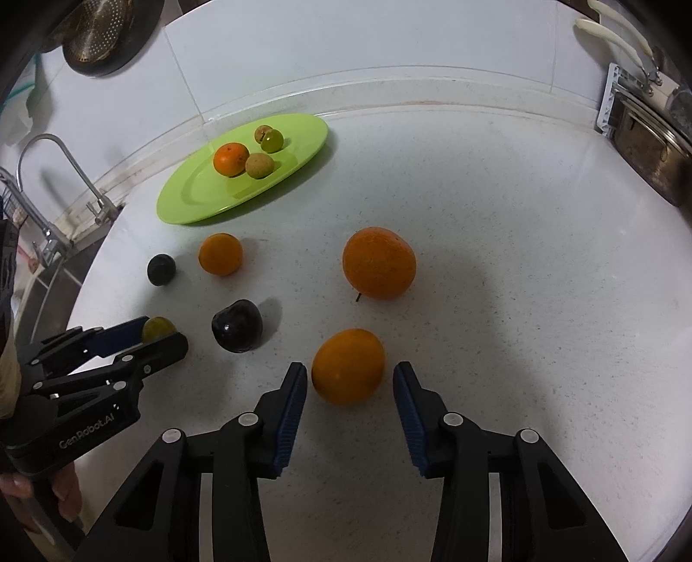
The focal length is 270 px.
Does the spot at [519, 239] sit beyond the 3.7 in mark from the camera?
Yep
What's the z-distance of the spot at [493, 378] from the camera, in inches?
About 4.8 in from the camera.
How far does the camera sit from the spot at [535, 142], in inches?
I'd say 9.4 in.
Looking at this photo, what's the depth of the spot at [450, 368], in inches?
5.1 in.
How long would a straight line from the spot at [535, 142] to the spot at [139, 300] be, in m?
0.485 m
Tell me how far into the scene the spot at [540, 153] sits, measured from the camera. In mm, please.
Depth: 222 mm.
